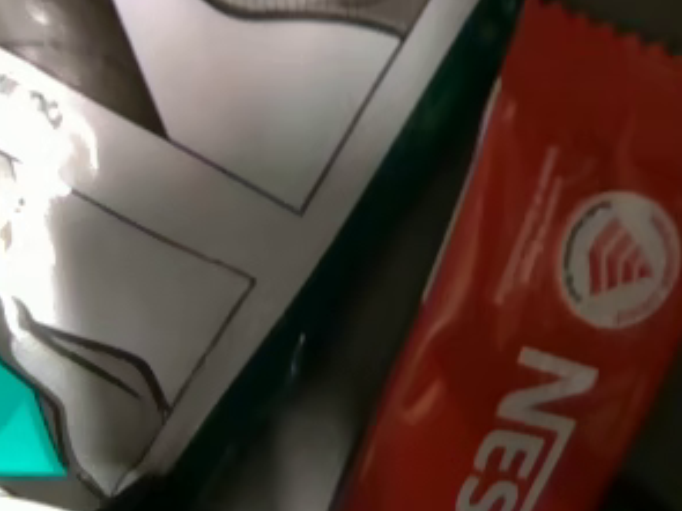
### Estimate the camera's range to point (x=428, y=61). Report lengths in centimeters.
Roughly 7.6 cm.

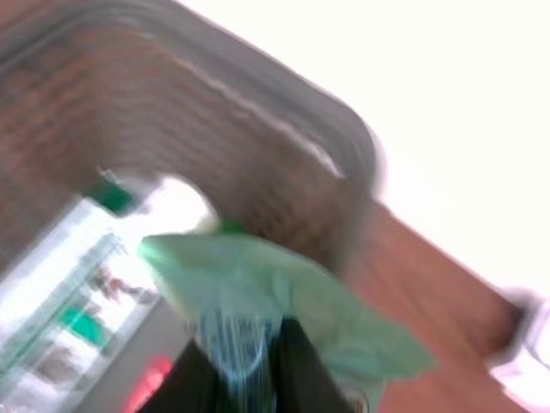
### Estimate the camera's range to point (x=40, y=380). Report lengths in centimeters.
Roughly 33.7 cm.

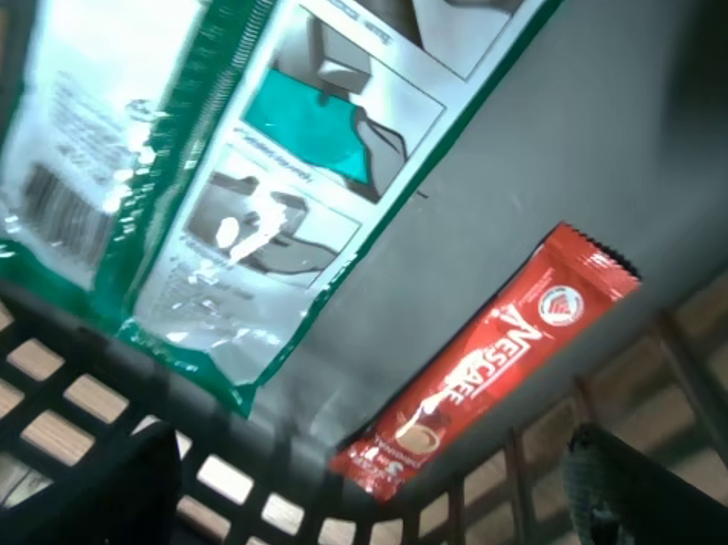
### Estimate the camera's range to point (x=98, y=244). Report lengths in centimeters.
Roughly 19.7 cm.

